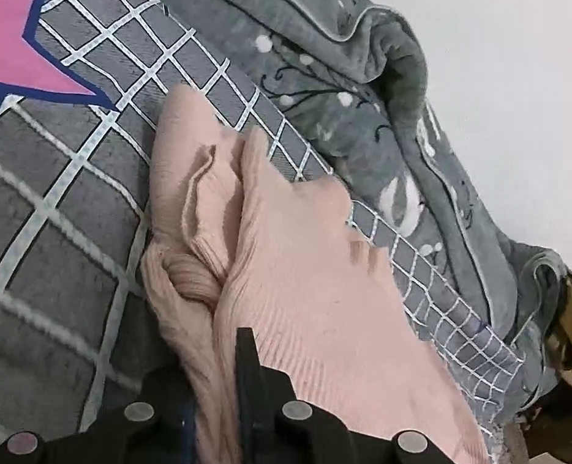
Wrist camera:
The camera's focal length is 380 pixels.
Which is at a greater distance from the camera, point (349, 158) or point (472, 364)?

point (472, 364)

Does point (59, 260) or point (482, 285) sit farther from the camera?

point (482, 285)

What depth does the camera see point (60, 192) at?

12.6 centimeters

